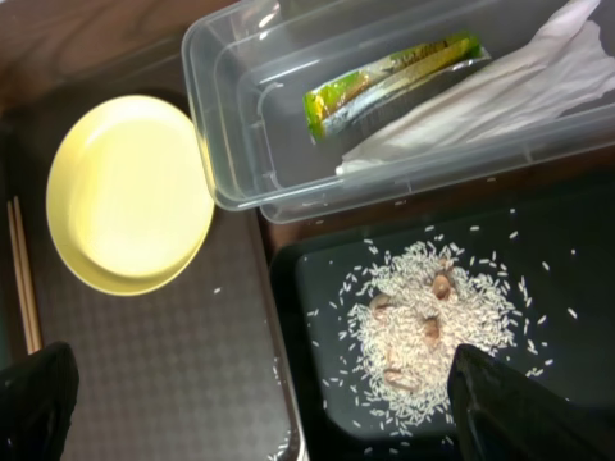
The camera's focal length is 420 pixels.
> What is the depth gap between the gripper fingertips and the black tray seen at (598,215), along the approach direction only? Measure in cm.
18.9
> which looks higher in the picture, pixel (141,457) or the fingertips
the fingertips
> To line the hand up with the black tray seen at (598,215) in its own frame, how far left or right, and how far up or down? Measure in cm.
23.1 right; 3.7 down
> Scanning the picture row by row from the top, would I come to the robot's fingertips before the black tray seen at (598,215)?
no
